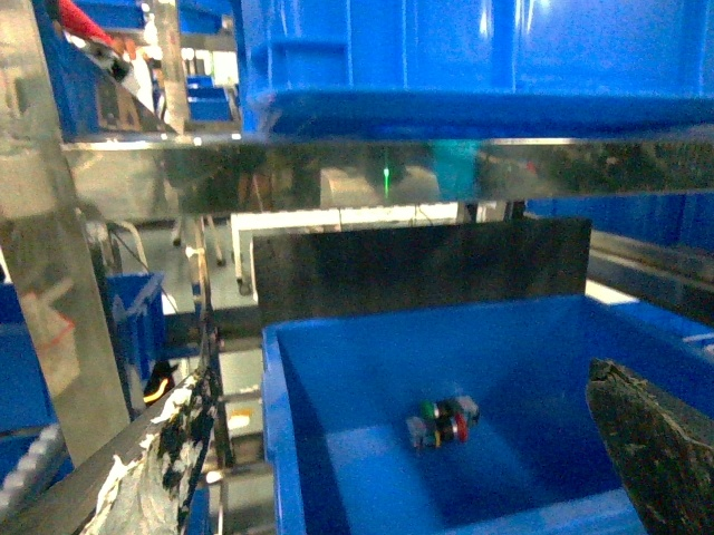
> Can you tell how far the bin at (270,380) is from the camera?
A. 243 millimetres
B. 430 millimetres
B. 430 millimetres
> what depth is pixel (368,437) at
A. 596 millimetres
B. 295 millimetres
A. 596 millimetres
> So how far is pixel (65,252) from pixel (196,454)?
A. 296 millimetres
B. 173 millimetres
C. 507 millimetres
B. 173 millimetres
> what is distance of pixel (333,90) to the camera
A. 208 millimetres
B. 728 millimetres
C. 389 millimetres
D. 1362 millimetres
A. 208 millimetres
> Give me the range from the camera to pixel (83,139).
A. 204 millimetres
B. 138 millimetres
A. 204 millimetres
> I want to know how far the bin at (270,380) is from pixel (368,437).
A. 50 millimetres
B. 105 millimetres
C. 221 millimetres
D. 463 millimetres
C. 221 millimetres
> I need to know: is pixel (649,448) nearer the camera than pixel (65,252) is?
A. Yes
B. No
A. Yes
